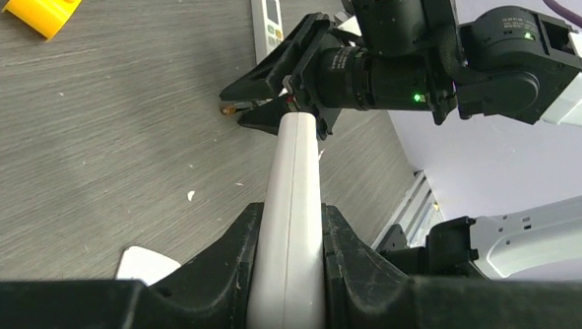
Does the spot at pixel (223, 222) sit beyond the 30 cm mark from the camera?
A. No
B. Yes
B
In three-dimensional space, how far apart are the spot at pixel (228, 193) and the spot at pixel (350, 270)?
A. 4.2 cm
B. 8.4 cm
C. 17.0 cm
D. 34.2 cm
D
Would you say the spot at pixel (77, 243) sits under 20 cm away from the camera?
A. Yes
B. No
B
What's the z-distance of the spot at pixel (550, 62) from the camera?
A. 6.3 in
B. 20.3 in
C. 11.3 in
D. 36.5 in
C
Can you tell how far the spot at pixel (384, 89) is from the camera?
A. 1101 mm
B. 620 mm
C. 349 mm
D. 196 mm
C
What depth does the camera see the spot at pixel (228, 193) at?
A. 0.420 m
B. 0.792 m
A
